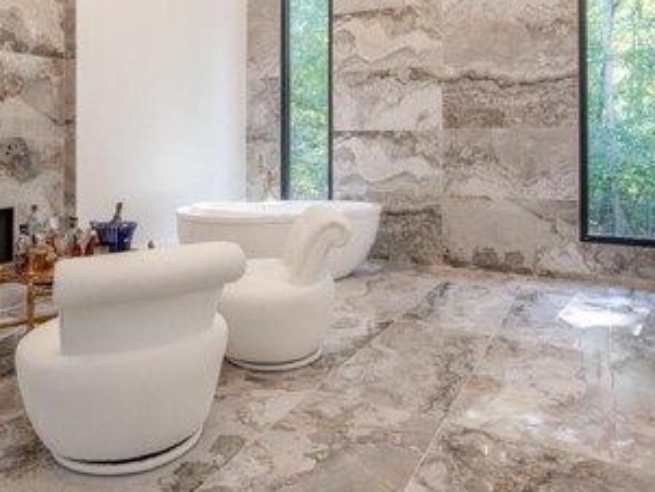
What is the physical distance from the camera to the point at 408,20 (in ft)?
17.4

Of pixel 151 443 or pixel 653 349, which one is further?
pixel 653 349

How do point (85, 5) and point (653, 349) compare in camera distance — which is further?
point (85, 5)

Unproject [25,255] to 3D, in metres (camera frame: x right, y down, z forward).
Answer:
(-1.60, 0.04, 2.95)

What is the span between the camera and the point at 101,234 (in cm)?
315

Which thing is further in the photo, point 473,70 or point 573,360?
point 473,70

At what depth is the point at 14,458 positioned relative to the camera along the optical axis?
2132 mm

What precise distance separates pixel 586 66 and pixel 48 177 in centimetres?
435

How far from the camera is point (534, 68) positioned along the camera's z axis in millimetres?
4925

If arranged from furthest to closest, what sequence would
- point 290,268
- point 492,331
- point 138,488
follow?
point 492,331
point 290,268
point 138,488

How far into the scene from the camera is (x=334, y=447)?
2.31m

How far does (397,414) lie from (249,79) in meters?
4.39

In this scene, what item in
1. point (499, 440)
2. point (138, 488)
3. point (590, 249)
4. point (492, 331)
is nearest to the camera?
point (138, 488)

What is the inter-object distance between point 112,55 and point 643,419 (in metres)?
4.14

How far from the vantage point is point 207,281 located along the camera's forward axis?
201 cm

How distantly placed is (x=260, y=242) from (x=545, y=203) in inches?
96.5

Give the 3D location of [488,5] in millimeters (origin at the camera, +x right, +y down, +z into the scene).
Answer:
(1391, -2120, 4995)

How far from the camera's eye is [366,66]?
5530 millimetres

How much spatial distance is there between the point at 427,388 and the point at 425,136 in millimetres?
3049

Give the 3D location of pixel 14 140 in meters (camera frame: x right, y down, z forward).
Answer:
(-2.20, -0.74, 3.81)

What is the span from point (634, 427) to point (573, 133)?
2977 mm

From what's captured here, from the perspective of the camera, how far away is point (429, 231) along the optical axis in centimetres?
547

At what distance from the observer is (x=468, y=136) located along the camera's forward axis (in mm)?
5213
